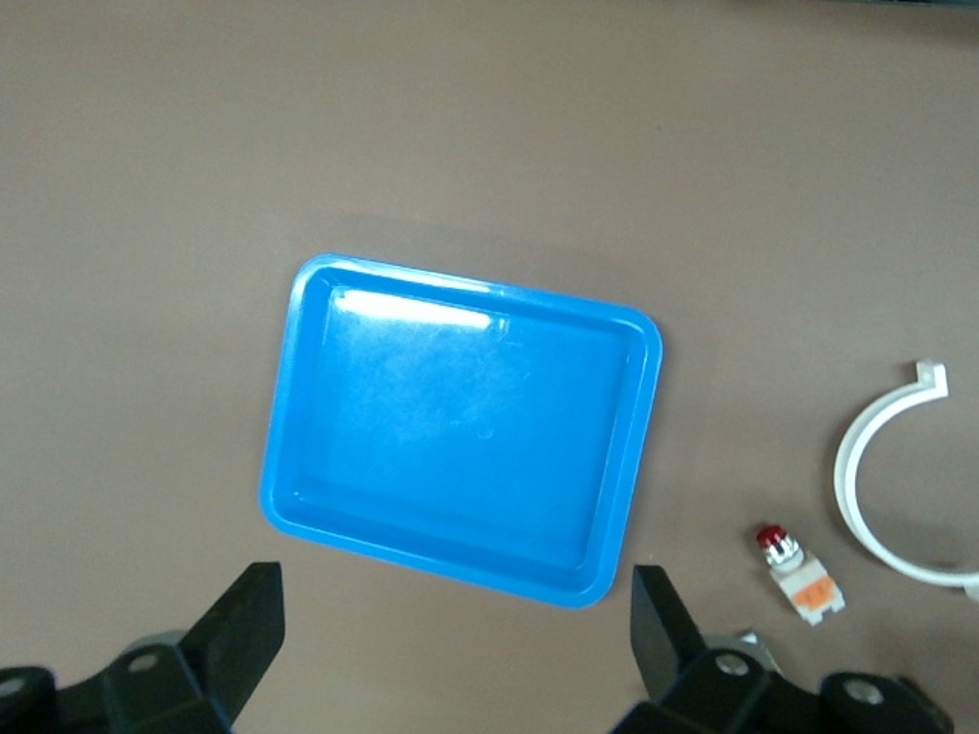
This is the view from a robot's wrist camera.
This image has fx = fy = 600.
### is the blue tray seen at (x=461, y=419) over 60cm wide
Nope.

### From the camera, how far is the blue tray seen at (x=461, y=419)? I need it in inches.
Estimated at 21.6in.

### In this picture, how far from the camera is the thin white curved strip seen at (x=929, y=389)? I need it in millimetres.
Its depth is about 474mm.

